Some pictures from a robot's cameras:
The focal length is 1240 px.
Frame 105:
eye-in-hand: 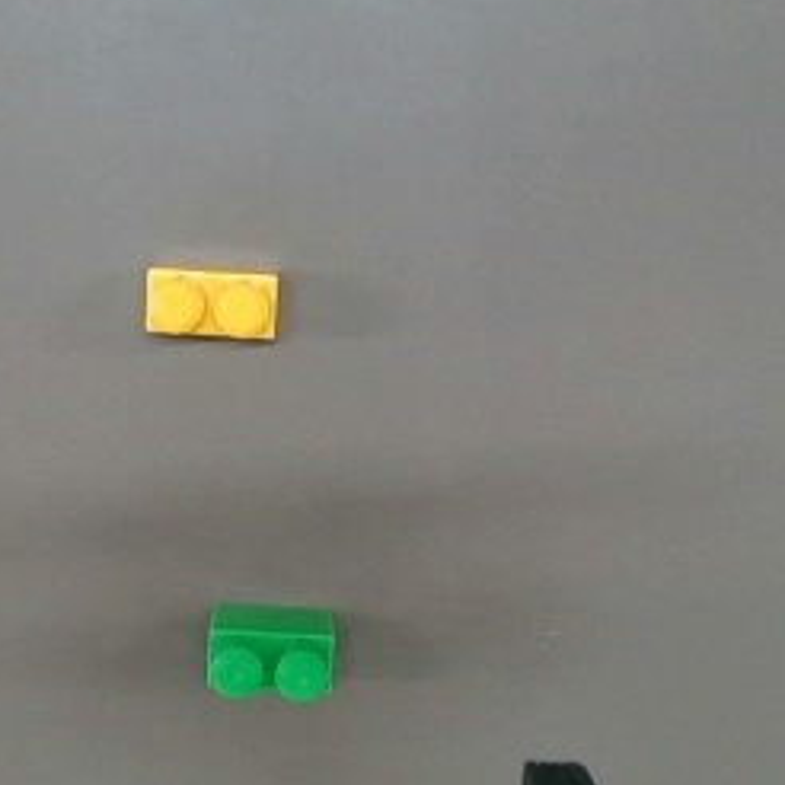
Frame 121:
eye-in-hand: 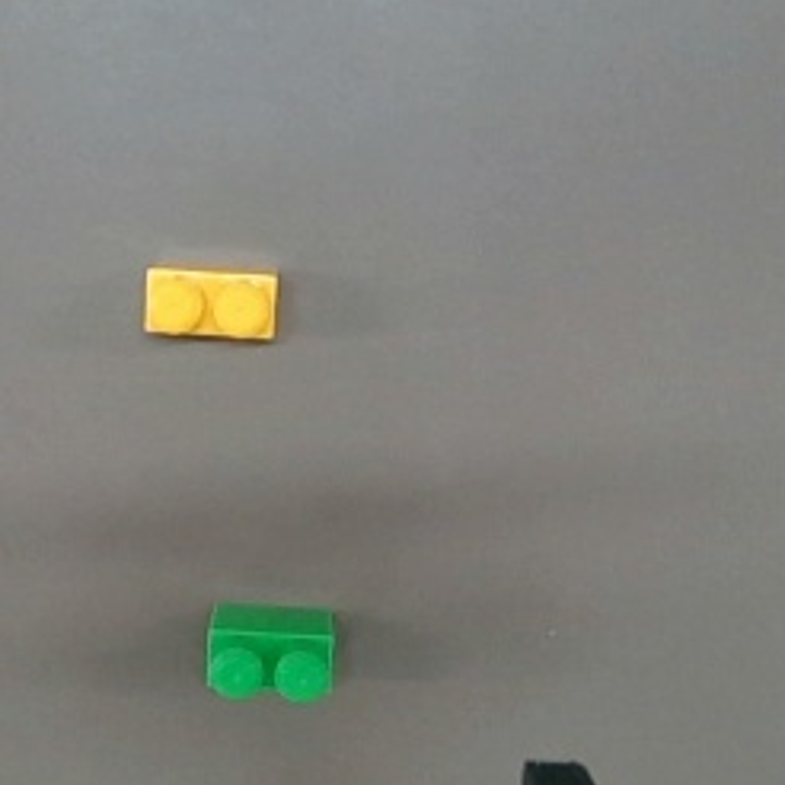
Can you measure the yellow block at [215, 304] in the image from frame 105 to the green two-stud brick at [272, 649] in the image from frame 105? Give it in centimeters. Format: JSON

{"estimate_cm": 17.6}

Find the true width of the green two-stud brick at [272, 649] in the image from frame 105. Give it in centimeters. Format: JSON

{"estimate_cm": 4.3}

